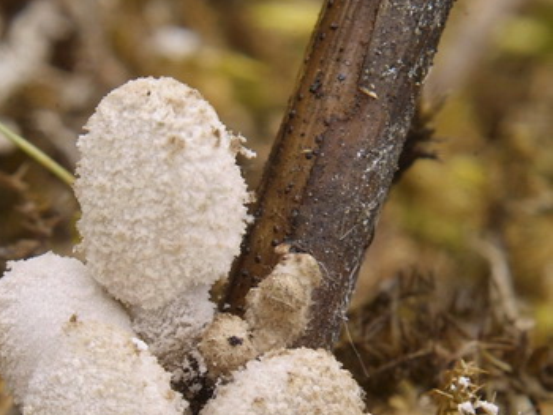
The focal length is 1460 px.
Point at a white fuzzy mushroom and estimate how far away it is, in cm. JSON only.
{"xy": [158, 193], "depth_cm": 6.4}
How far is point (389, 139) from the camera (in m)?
0.070
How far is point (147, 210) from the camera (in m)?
0.064
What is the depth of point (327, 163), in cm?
7.0
